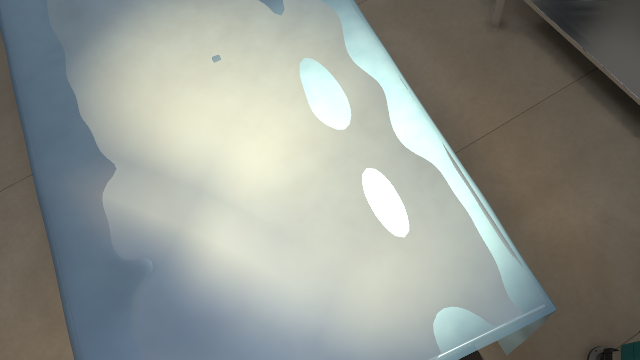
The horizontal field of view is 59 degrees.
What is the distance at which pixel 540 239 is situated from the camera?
5.819ft

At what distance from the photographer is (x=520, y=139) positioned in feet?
6.365

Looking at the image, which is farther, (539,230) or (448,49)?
(448,49)

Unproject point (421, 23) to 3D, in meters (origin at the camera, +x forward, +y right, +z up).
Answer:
(2.205, 0.396, 0.610)

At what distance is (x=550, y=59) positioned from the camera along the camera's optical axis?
6.832 ft

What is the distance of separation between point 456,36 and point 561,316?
1090mm

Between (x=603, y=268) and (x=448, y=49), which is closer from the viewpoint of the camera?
(x=603, y=268)

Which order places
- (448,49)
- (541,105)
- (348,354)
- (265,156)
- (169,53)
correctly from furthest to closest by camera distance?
(448,49)
(541,105)
(169,53)
(265,156)
(348,354)

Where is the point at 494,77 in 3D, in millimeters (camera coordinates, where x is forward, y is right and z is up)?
(2065, 637, 374)

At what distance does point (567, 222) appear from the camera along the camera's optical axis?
5.880 feet

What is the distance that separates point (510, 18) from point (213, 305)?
1820mm

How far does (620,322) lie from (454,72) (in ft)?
3.274

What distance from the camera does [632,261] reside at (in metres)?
1.721

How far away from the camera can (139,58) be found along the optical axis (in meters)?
1.035

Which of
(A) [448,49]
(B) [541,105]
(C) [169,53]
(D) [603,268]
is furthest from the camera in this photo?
(A) [448,49]

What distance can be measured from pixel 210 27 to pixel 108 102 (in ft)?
0.761

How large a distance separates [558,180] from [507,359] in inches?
24.31

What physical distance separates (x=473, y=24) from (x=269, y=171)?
1558mm

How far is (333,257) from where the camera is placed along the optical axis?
833 millimetres

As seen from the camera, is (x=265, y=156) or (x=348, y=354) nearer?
(x=348, y=354)

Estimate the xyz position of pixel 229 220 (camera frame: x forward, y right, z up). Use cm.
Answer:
(87.2, -13.9, -6.2)

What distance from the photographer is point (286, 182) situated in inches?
35.25

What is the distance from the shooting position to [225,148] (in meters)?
0.933
